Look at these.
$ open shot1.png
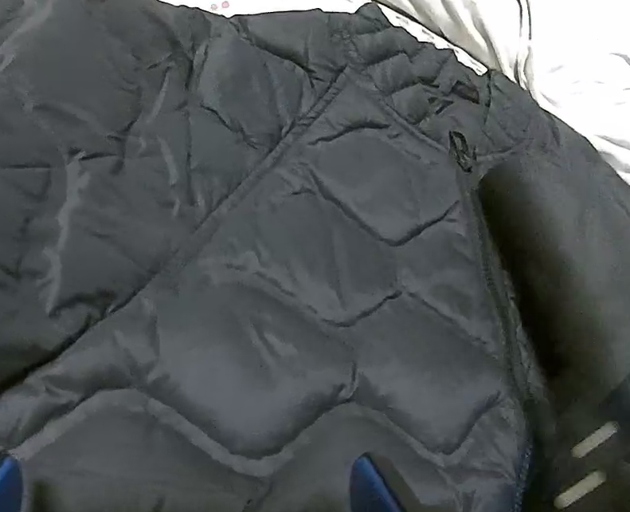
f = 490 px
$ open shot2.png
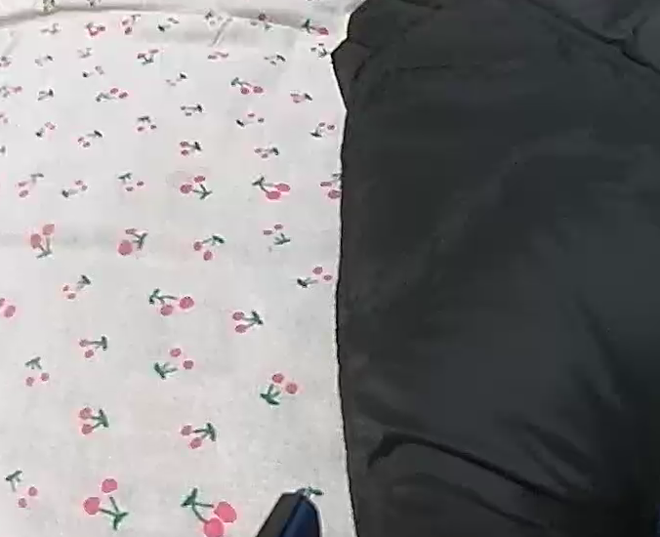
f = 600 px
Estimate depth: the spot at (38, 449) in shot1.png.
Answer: Approx. 11.4 centimetres.
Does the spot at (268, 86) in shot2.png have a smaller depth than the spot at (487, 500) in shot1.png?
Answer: No.
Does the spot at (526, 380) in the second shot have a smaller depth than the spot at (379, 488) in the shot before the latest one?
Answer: No.
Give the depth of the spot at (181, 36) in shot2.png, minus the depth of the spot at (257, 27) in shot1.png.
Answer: 9.2 centimetres.
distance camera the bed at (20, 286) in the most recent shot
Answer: Approx. 23.0 centimetres.
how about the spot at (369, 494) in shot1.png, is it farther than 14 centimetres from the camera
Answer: No.
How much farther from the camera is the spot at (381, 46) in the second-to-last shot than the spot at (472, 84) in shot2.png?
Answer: 10.0 centimetres.
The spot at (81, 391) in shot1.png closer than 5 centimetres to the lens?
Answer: No.
